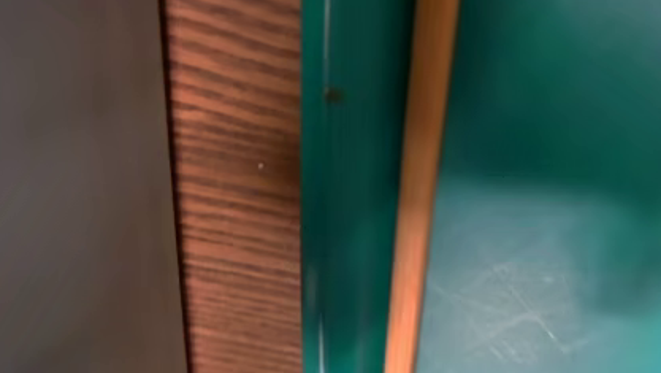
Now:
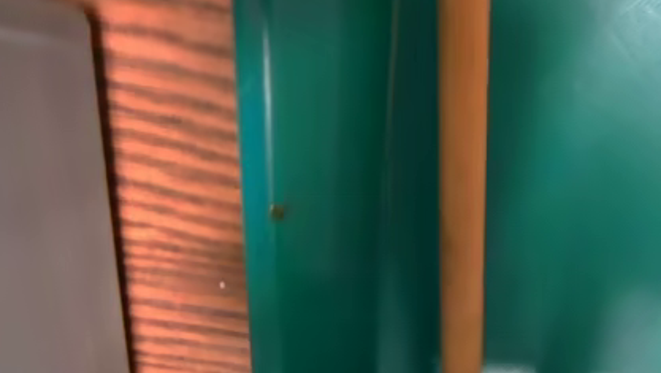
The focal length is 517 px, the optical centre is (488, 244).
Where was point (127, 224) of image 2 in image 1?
[178, 107]
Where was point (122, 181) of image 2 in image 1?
[175, 66]
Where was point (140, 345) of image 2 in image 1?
[185, 219]
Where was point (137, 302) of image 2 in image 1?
[184, 179]
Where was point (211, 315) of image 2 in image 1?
[249, 193]
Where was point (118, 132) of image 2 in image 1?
[172, 20]
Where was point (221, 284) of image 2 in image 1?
[259, 166]
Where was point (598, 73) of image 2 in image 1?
out of view
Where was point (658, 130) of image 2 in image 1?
[656, 40]
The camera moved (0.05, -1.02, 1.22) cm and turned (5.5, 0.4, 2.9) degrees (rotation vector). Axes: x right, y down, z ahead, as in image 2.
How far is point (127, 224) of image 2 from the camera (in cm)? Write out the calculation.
Match in image 1: (178, 107)
Lens distortion: small
Without the rotation = (178, 107) rotated by (-5.5, -0.4, -2.9) degrees = (174, 174)
Parallax in y = 174 − 224 = -50 px
Pixels from centre = 174 − 244 = -70 px
Depth = (focal length × move down − pixels from centre × move ahead) / parallax = (517 × (-1.02) − (-70) × 1.22) / (-50) = (-527.34 − (-85.4)) / (-50) = -441.94 / (-50) = 8.8 cm
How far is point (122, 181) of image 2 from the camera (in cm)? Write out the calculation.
Match in image 1: (175, 66)
Lens distortion: small
Without the rotation = (175, 66) rotated by (-5.5, -0.4, -2.9) degrees = (171, 135)
Parallax in x = 171 − 122 = 49 px
Pixels from centre = 171 − 488 = -317 px
Depth = (focal length × move right − pixels from centre × move ahead) / parallax = (517 × 0.05 − (-317) × 1.22) / 49 = (25.85 − (-386.74)) / 49 = 412.59 / 49 = 8.4 cm
